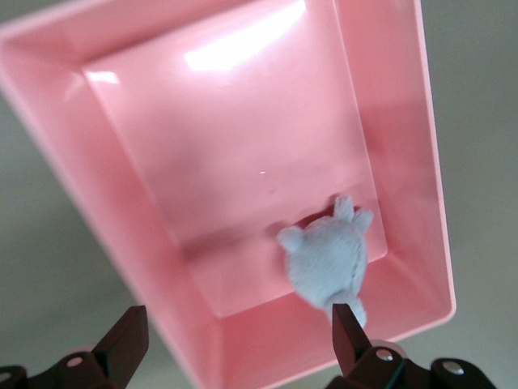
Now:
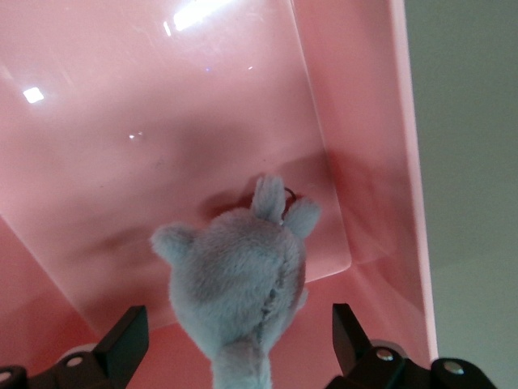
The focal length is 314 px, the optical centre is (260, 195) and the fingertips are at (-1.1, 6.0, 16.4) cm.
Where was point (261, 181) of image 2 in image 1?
[339, 199]
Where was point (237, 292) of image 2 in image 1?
[337, 264]
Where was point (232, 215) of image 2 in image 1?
[324, 220]
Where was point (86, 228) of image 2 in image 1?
[221, 235]
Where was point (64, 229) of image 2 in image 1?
[207, 236]
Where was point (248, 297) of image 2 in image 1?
[343, 267]
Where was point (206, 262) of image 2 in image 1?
[318, 248]
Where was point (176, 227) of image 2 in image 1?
[293, 229]
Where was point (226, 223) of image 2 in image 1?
[323, 225]
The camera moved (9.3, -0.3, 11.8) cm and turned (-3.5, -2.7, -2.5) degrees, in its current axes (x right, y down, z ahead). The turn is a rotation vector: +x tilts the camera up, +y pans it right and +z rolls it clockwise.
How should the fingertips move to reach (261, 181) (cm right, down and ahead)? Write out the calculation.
Same point in image 1: (339, 199)
Lens distortion: small
With the camera's turn undone = (339, 199) rotated by (3.5, 2.7, 2.5) degrees = (355, 184)
Shift in x = 355 - 261 = 94 px
Pixels from centre = 355 - 260 = 95 px
Depth = (focal length * move right - pixels from centre * move ahead) / shift = (314 * 9.3 - 95 * 11.8) / 94 = (2920.2 - 1121) / 94 = 1799.2 / 94 = 19.1 cm
Right of the camera = (x - centre x) * depth / focal length = (261 - 260) * 19.1 / 314 = 0.1 cm
Down from the camera = (y - centre y) * depth / focal length = (181 - 195) * 19.1 / 314 = -0.9 cm
From the fingertips = (right, down, depth) - fingertips = (0.1, -0.9, 19.1) - (-1.1, 6.0, 16.4) = (1.2, -6.9, 2.7) cm
Would the fingertips close on that exact spot? no
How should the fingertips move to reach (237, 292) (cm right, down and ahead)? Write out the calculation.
Same point in image 1: (337, 264)
Lens distortion: small
With the camera's turn undone = (337, 264) rotated by (3.5, 2.7, 2.5) degrees = (349, 248)
Shift in x = 349 - 237 = 112 px
Pixels from centre = 349 - 260 = 89 px
Depth = (focal length * move right - pixels from centre * move ahead) / shift = (314 * 9.3 - 89 * 11.8) / 112 = (2920.2 - 1050.2) / 112 = 1870 / 112 = 16.7 cm
Right of the camera = (x - centre x) * depth / focal length = (237 - 260) * 16.7 / 314 = -1.2 cm
Down from the camera = (y - centre y) * depth / focal length = (292 - 195) * 16.7 / 314 = 5.2 cm
From the fingertips = (right, down, depth) - fingertips = (-1.2, 5.2, 16.7) - (-1.1, 6.0, 16.4) = (-0.1, -0.8, 0.3) cm
Would the fingertips close on that exact spot? yes
